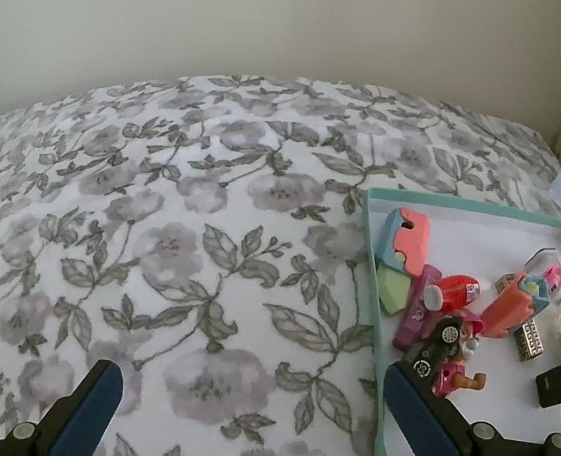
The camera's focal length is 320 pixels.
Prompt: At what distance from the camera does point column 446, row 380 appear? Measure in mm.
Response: 175 millimetres

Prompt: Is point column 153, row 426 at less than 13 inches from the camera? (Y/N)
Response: Y

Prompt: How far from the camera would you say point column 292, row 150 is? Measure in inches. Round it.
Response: 14 inches

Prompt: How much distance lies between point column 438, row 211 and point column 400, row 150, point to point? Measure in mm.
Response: 102 millimetres

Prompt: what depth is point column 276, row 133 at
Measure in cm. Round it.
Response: 37 centimetres

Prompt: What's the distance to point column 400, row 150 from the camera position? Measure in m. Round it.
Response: 0.36 metres

